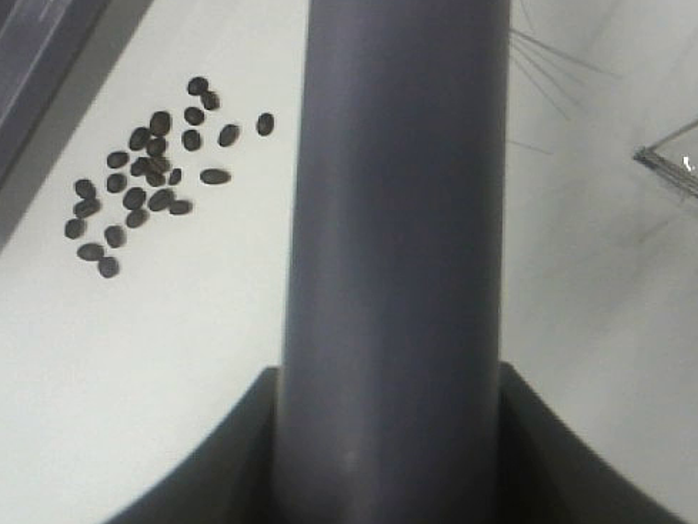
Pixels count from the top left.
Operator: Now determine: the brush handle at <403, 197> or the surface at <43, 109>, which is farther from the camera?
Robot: The surface at <43, 109>
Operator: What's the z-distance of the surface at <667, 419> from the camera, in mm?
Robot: 300 millimeters
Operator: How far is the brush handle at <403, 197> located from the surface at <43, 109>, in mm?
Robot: 276 millimeters
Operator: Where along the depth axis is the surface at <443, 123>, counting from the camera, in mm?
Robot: 85 millimeters
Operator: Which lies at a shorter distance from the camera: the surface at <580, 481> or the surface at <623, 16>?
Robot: The surface at <580, 481>
